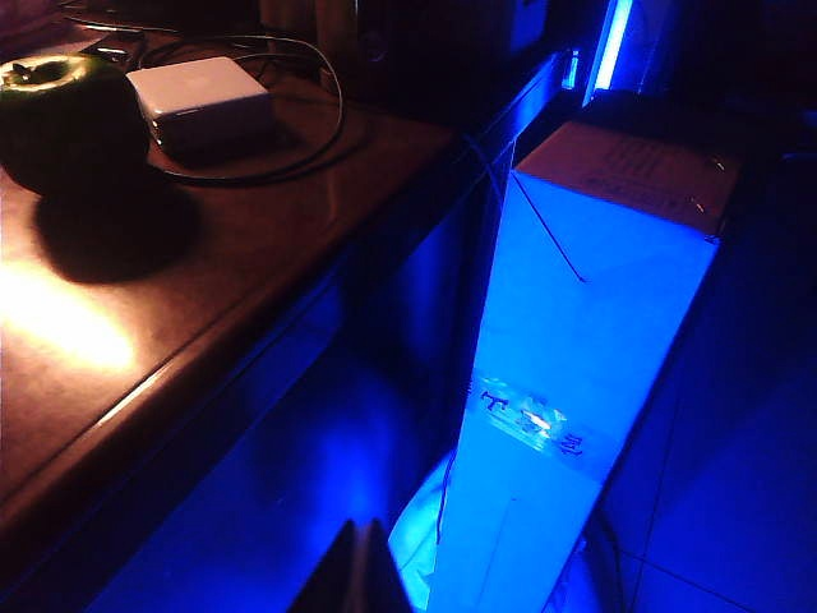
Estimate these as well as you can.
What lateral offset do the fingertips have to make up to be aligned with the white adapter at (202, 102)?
left 0.137 m
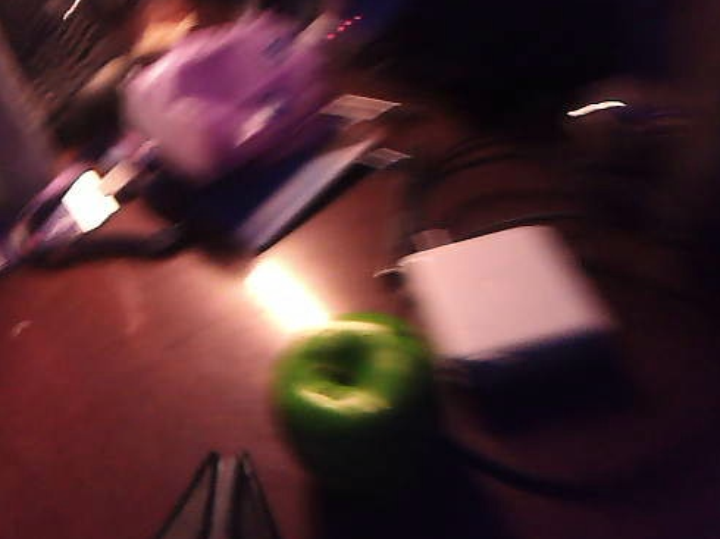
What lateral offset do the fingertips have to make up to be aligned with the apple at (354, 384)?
right 0.034 m
